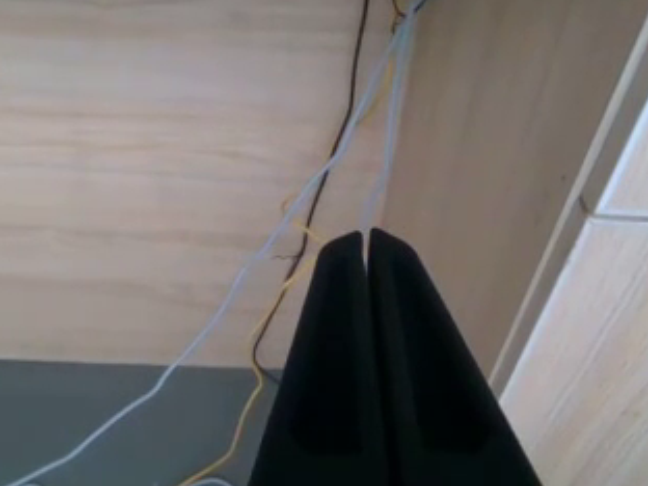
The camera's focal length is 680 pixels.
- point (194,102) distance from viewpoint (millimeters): 830
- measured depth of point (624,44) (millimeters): 310
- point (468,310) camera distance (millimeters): 505
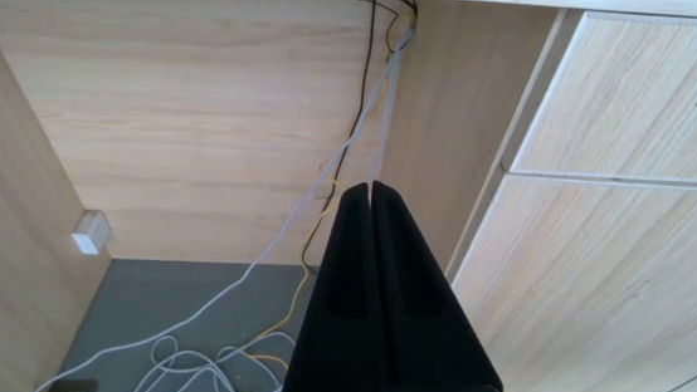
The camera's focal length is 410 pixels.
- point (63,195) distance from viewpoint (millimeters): 923
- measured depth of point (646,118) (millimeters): 333
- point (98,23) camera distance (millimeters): 718
